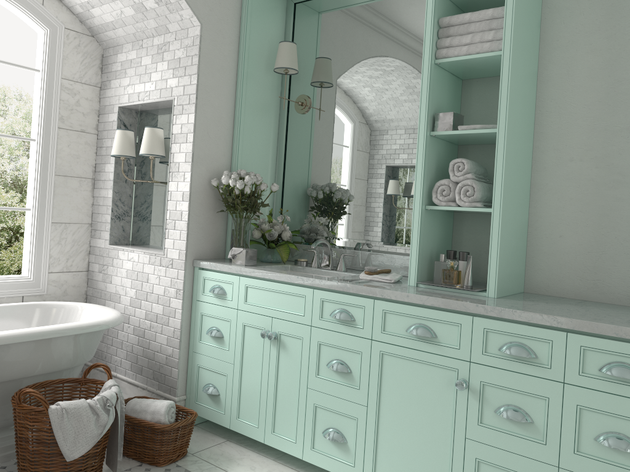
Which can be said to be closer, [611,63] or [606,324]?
[606,324]

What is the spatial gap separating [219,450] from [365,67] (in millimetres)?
2701

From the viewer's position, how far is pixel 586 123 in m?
2.92

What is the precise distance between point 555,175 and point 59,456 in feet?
9.69

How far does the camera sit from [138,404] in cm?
321

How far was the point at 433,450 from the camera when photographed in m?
2.62

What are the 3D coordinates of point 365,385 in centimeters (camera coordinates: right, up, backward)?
(26, -91, -286)

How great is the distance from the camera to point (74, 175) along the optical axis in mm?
4306

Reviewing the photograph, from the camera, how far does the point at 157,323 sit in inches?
152

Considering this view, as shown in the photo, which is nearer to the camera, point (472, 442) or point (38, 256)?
point (472, 442)

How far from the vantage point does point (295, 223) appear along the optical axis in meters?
4.14

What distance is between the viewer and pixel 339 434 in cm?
294

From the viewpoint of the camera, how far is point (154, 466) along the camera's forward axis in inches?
123

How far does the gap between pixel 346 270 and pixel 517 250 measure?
3.69 feet

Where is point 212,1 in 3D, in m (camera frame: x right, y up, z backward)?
(-0.71, 1.46, -3.77)

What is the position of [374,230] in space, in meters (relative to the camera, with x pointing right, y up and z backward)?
(0.40, -0.12, -3.71)

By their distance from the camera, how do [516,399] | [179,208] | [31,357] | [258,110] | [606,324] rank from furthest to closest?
1. [258,110]
2. [179,208]
3. [31,357]
4. [516,399]
5. [606,324]

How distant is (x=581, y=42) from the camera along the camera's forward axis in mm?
2955

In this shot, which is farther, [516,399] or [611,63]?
[611,63]

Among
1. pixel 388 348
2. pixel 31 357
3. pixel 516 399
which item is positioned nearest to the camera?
pixel 516 399

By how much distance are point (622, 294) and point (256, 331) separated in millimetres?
2037

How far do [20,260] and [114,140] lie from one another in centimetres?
600

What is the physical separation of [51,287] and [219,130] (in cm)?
181
